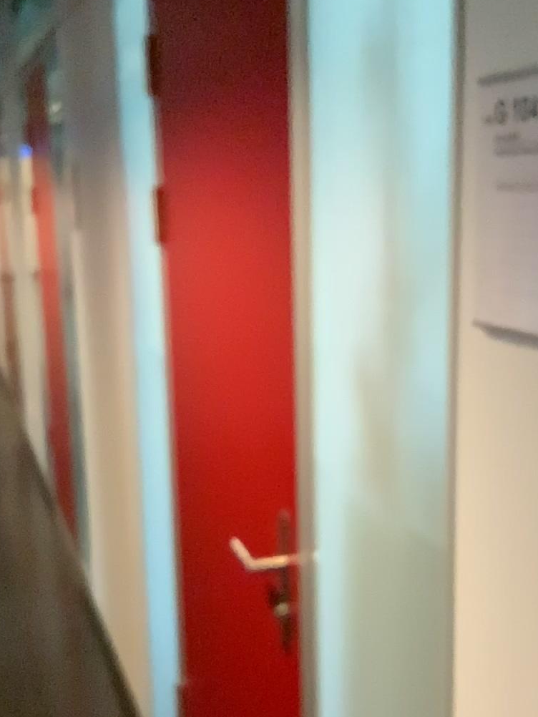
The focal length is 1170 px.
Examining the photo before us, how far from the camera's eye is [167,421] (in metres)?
2.69

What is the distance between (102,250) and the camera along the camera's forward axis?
320 cm

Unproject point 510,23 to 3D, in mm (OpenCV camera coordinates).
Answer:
(198, -273, 980)

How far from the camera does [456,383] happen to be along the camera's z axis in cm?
112

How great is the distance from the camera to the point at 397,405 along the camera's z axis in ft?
4.23

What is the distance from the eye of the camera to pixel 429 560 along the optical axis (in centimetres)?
122

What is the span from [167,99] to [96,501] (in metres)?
1.55

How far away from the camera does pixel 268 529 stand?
187 centimetres

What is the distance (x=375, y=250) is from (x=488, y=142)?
12.6 inches

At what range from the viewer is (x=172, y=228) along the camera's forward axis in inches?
90.8

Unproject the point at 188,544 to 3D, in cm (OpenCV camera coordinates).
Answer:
(-17, 39, 243)

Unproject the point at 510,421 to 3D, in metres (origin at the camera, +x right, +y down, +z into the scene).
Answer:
(0.21, 0.06, 1.02)

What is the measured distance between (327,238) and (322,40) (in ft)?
0.79

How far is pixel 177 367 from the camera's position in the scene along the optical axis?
2394 mm

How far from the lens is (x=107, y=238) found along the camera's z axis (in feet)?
10.3
